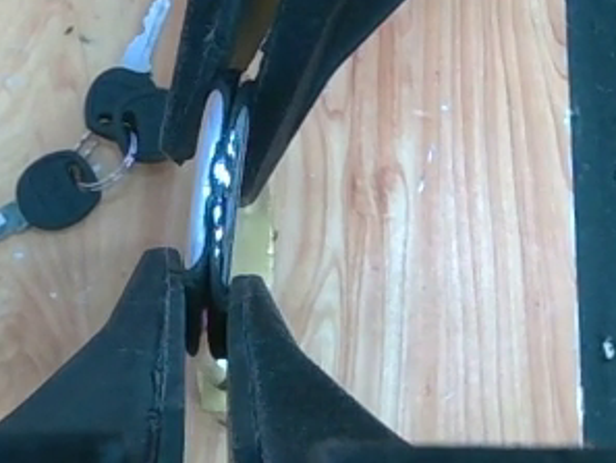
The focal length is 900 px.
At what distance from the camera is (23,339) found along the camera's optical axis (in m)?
0.25

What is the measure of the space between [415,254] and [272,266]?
0.04 m

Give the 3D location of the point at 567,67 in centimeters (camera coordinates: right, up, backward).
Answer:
(8.2, 5.3, -29.3)

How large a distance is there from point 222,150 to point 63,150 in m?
0.14

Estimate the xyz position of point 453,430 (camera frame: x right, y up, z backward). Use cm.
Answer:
(4.0, -5.5, -25.9)

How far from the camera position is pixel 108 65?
27.9 centimetres

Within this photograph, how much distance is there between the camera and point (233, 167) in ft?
0.44

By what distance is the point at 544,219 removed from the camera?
279 mm

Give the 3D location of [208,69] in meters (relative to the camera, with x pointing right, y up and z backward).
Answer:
(-0.016, 0.025, -0.137)

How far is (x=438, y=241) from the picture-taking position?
274 millimetres

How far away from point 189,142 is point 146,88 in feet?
0.43

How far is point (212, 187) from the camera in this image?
13.1 cm

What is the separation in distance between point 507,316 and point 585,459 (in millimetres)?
238

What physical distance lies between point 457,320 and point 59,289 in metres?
0.12

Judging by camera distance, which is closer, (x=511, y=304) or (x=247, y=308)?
(x=247, y=308)

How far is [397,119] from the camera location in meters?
0.28

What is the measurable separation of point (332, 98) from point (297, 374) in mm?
192

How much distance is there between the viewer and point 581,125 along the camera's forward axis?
0.963ft

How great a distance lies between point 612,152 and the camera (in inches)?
11.48
